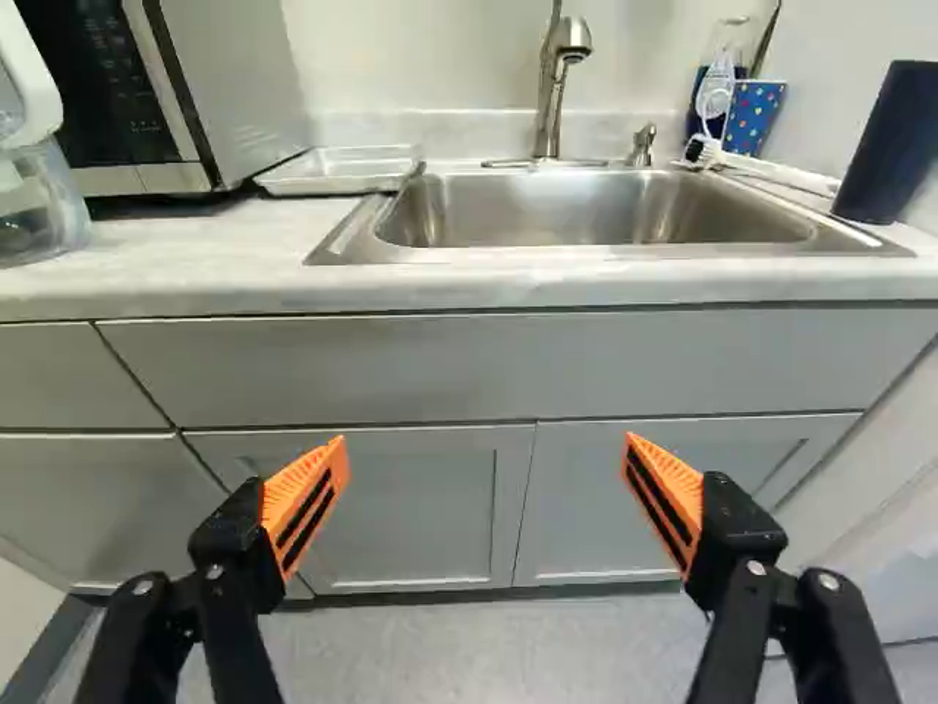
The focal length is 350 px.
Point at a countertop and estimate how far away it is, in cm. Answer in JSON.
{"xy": [189, 264], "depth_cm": 34.5}
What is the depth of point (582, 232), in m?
0.744
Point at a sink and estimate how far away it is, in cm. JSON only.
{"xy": [572, 209], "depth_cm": 72.1}
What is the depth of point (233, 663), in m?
0.081
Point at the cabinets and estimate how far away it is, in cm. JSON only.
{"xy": [402, 497], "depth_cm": 53.4}
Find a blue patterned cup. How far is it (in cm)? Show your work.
Pixel: (754, 119)
Endpoints: (728, 109), (775, 122)
Apparent span = √((775 - 728)² + (122 - 109)²) = 49 px
True span ≈ 8.6 cm
Depth = focal length × true span / apparent span = 350 × 8.6 / 49 = 61.4 cm
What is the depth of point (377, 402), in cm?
40.9
